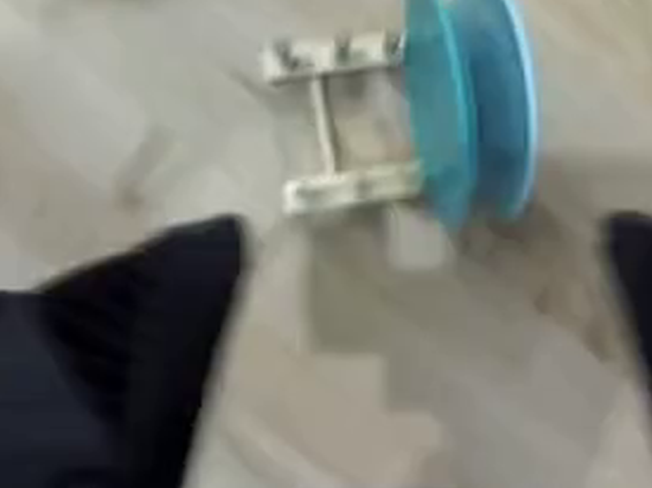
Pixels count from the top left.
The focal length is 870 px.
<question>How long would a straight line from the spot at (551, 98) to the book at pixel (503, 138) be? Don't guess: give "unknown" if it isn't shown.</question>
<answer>unknown</answer>
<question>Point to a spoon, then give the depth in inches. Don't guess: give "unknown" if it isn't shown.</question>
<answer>unknown</answer>
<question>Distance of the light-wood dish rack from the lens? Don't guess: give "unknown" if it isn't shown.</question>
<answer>18 in</answer>
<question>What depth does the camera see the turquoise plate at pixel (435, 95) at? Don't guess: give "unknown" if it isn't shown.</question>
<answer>14 in</answer>
